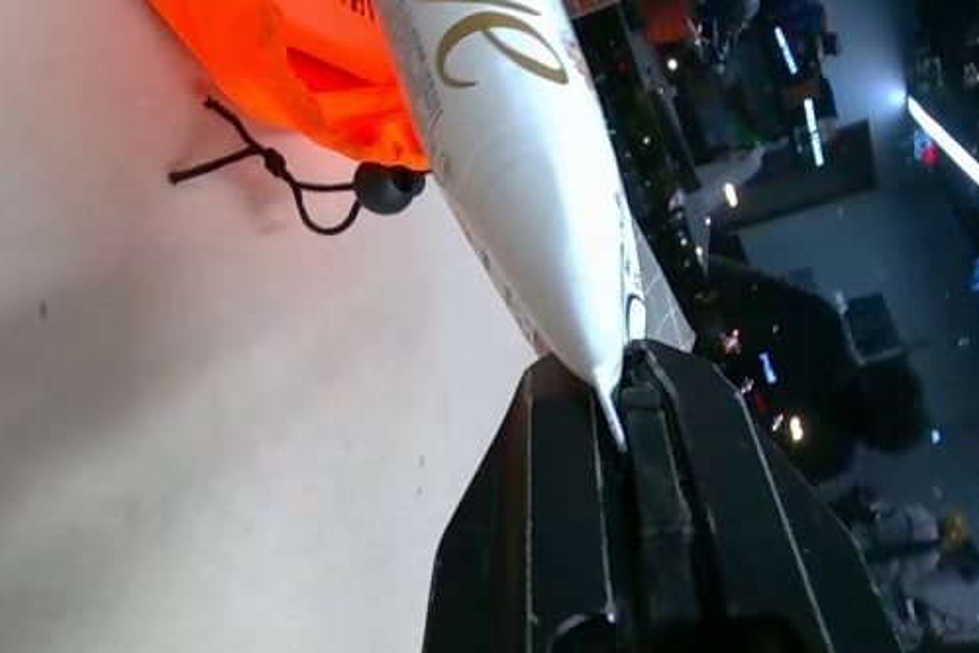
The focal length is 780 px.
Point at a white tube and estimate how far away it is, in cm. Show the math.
Position in the image: (479, 32)
Edge pixels: (429, 156), (594, 92)
Apparent size = sqrt((594 - 429)**2 + (156 - 92)**2) = 177 px
Physical size ~ 2.3 cm
Depth = focal length * physical size / apparent size = 780 * 2.3 / 177 = 10.1 cm
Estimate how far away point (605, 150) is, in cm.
9.6
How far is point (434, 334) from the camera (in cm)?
30.6
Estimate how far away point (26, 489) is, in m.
0.133
